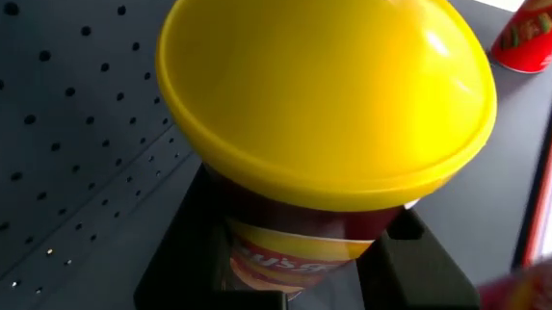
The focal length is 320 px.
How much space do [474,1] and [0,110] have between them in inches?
23.31

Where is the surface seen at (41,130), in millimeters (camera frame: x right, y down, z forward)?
(-147, -15, 188)

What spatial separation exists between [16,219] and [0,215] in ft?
0.037

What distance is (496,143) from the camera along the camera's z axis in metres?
0.329

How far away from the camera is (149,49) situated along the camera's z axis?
9.13 inches

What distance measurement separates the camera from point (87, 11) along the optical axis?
18.5 centimetres

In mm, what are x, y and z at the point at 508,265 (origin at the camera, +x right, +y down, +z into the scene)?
(184, 88, 253)

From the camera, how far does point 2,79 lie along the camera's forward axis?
0.161m

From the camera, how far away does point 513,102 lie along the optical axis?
0.364 meters

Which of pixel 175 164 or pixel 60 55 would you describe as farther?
pixel 175 164

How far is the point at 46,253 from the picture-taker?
233 millimetres

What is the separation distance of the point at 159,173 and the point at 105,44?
131 millimetres

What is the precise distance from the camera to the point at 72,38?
7.22 inches

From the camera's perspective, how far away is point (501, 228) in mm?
272

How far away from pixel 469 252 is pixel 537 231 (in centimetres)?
6.6

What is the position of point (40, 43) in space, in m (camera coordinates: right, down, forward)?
(-0.133, -0.063, 0.170)

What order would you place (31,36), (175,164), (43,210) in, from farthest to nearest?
(175,164), (43,210), (31,36)

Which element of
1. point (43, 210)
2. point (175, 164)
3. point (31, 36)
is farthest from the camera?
point (175, 164)

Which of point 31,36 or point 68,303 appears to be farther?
point 68,303

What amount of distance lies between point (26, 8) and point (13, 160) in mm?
89

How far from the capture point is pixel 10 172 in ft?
0.601

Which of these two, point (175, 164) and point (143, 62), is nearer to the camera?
point (143, 62)

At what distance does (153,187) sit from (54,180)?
0.308 feet
